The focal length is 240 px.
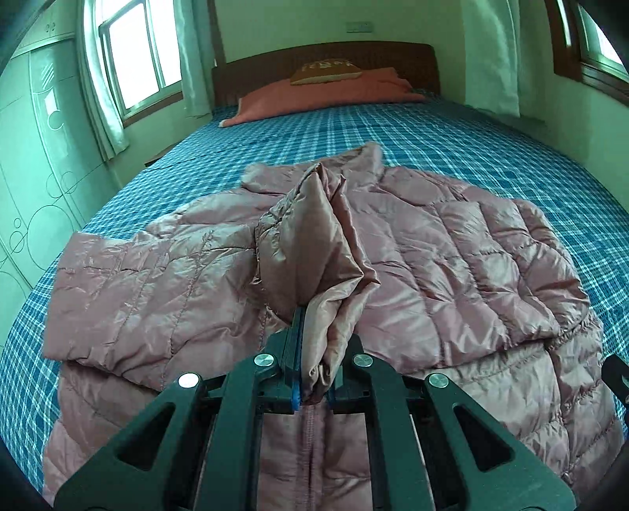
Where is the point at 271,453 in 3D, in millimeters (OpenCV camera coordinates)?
(-23, 102, 95)

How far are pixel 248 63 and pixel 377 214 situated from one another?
1.835 meters

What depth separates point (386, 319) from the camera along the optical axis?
5.70 inches

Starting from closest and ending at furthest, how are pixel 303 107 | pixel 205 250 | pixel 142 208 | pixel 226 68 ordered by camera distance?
pixel 205 250, pixel 142 208, pixel 303 107, pixel 226 68

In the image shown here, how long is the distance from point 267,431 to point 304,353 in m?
0.064

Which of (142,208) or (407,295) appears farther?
(142,208)

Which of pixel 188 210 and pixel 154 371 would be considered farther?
pixel 188 210

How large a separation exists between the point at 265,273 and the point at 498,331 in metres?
0.156

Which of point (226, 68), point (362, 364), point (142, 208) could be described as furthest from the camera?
point (226, 68)

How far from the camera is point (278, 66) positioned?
1.312m

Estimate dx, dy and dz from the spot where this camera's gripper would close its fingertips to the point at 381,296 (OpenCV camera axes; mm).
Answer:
(43, -9, 27)

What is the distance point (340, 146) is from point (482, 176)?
0.293m

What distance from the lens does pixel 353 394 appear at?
66 mm

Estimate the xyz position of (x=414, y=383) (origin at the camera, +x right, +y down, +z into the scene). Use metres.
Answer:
(0.032, 0.042, 0.068)

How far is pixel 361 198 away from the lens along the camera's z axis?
25.4 cm

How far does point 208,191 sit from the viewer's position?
406mm

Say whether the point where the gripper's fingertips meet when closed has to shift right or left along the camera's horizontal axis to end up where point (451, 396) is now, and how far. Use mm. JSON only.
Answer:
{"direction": "right", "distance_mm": 39}

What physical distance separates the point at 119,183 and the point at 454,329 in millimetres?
3188

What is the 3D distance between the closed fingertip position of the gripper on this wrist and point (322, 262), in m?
0.034

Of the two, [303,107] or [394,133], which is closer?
[394,133]

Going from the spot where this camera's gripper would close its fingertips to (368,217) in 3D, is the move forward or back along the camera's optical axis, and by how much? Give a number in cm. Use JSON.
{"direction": "forward", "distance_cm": 9.6}

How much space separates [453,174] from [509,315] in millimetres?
240

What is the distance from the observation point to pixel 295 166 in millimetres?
344

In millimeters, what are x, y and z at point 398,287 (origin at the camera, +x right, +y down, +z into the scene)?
(57, 21, 163)

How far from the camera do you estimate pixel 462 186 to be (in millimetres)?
251

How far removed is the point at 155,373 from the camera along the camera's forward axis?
128 mm

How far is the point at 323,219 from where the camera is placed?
0.400 feet
